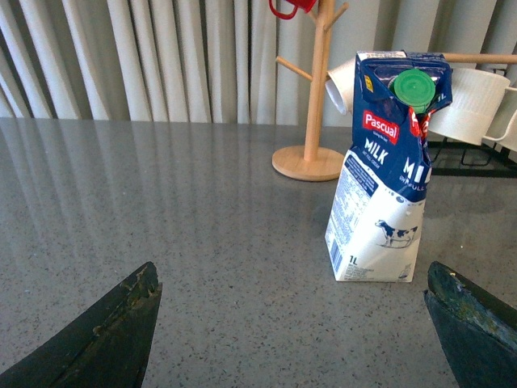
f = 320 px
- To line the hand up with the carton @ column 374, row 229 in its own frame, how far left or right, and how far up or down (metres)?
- Move 0.086 metres right and 0.084 metres down.
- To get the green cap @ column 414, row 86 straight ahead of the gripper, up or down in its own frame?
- The gripper should go up.
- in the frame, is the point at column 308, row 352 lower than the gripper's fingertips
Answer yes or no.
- Yes.
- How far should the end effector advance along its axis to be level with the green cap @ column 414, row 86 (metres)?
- I'd say 0.163 metres.
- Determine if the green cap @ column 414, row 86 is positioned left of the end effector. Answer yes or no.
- no
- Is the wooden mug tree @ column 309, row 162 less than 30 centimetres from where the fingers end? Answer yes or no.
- no
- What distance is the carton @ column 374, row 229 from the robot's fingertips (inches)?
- About 7.2 inches.
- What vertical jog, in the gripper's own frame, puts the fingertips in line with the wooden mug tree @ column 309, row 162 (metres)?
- It's 0.141 metres down.
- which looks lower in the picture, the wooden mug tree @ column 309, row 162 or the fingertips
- In the picture, the fingertips appear lower than the wooden mug tree @ column 309, row 162.
